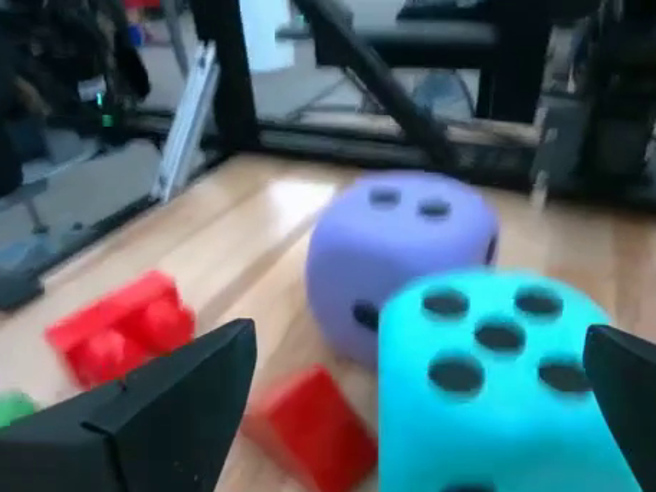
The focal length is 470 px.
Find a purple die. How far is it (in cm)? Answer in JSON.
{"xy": [404, 228], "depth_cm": 21.5}
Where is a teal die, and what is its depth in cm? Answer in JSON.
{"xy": [498, 451], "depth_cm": 12.7}
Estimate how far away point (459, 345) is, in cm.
14.9
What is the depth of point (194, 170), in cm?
46.1
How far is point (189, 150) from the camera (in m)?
0.43
